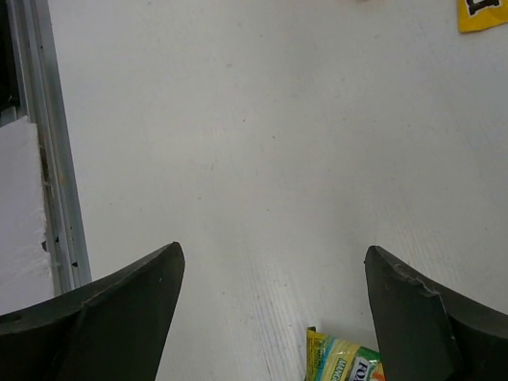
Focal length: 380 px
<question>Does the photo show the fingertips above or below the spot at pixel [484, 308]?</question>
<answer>above</answer>
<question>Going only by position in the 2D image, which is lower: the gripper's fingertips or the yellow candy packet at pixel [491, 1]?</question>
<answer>the gripper's fingertips</answer>
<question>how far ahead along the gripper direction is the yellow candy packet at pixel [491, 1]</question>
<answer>26.9 centimeters</answer>
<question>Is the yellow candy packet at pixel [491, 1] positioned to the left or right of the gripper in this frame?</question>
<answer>right</answer>
